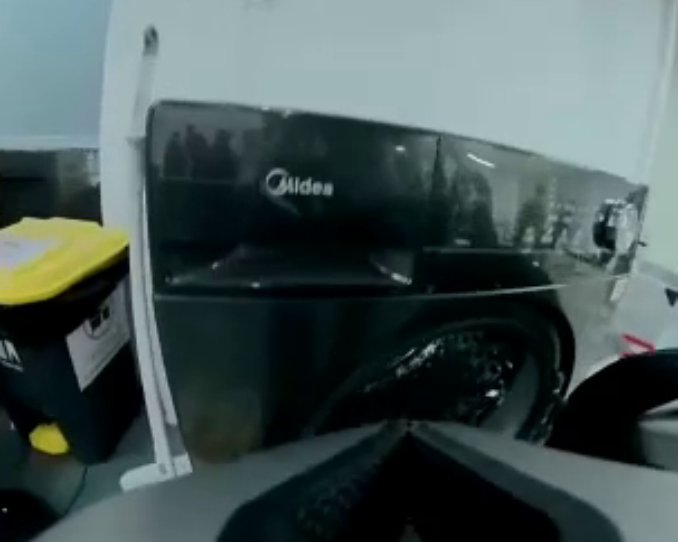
> By how much does the camera's distance to point column 88, row 249 exceed its distance to point column 448, row 193?
[A] 0.31 m [B] 0.47 m
[B]
> How far back from the lens is point column 222, row 410?
[A] 0.51 m [B] 1.49 m [C] 0.87 m [D] 0.30 m
[D]
> i need the depth for point column 110, row 79
[A] 0.51 m [B] 0.73 m
[B]
> Which is the more faraway one, point column 533, row 377 or point column 582, row 50?
[A] point column 533, row 377 [B] point column 582, row 50
[B]
> What's the range from the camera to point column 283, row 366?
[A] 0.29 m [B] 0.58 m [C] 0.14 m [D] 1.17 m
[A]
> how far is point column 283, row 366 from point column 88, row 249 in real life
[A] 0.29 m [B] 0.19 m [C] 0.70 m [D] 0.45 m
[C]
